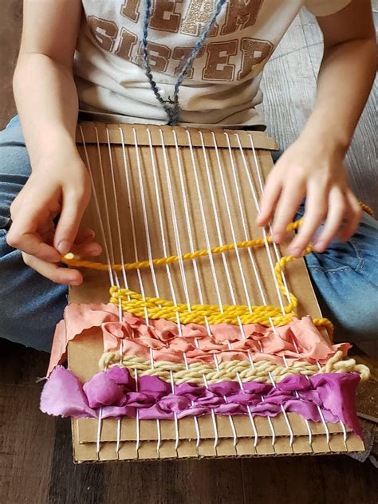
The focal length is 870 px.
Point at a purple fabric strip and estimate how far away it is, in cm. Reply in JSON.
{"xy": [198, 397], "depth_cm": 65.5}
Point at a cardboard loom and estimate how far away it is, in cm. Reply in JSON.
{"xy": [94, 288], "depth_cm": 71.4}
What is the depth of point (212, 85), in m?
0.88
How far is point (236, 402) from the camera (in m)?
0.66
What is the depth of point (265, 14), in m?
0.83
